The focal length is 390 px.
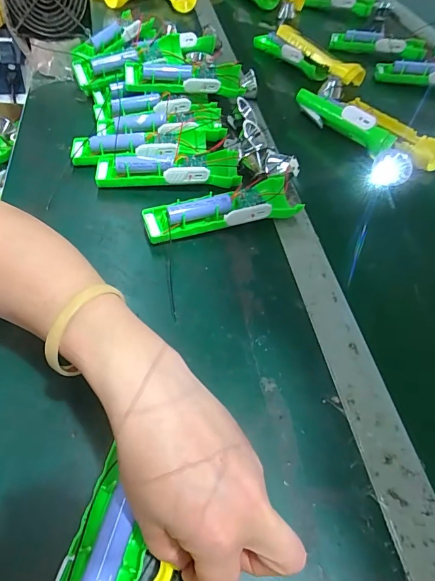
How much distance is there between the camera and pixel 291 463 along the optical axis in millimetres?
286

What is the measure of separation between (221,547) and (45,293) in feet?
0.608

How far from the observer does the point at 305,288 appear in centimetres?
39.2

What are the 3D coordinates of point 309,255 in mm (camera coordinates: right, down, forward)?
(92, -36, 425)

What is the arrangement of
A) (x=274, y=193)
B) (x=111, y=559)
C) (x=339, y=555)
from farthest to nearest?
1. (x=274, y=193)
2. (x=339, y=555)
3. (x=111, y=559)

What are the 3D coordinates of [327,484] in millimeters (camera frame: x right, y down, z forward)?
(74, 134, 282)

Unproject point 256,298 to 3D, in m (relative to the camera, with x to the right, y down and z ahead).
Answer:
(0.034, 0.007, 0.379)

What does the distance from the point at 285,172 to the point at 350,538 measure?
0.357 meters

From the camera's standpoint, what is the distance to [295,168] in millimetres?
466

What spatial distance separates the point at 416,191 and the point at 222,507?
1.784 ft

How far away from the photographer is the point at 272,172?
1.539ft

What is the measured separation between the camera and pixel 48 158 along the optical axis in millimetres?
488

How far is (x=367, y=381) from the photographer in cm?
33.8

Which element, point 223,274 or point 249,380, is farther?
point 223,274

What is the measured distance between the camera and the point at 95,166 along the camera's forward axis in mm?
464

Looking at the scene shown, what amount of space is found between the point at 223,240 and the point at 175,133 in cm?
16.8

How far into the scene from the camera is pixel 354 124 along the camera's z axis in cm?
56.2

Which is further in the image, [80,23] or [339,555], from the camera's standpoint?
[80,23]

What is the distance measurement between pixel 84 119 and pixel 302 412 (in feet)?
1.611

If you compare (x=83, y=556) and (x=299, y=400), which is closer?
(x=83, y=556)

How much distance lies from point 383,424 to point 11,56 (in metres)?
1.031

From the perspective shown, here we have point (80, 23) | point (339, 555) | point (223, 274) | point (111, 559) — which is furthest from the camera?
point (80, 23)

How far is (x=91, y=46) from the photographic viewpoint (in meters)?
0.583
